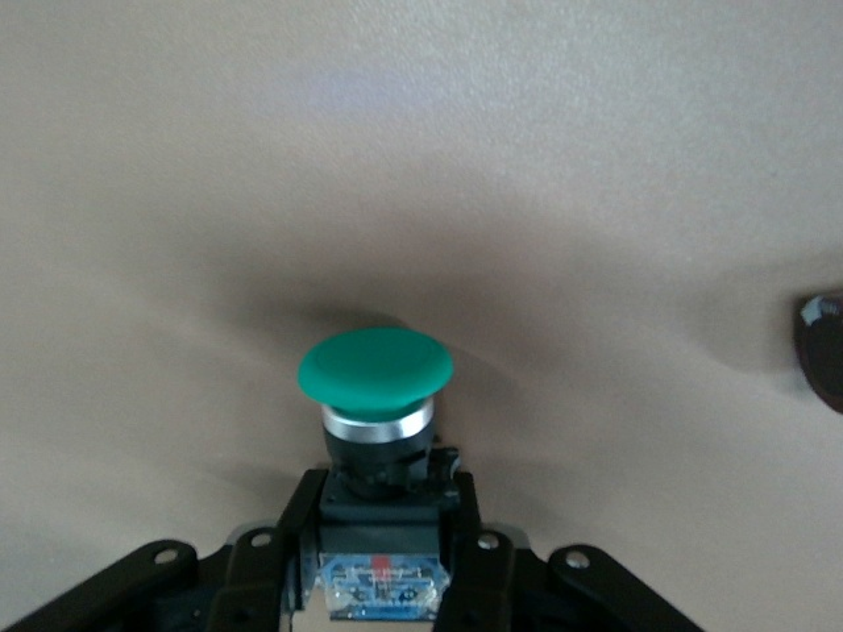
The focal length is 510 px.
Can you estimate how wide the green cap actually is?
approximately 1.5 in
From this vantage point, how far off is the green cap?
approximately 4.8 in
